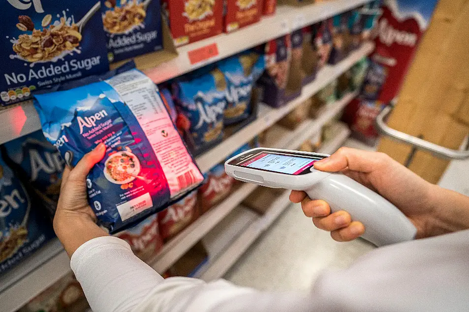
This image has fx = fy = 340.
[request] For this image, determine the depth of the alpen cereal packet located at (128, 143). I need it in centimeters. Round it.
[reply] ~40 centimeters
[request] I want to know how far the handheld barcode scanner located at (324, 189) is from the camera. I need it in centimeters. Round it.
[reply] ~37 centimeters
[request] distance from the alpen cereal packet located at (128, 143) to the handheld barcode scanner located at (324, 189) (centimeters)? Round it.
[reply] ~23 centimeters
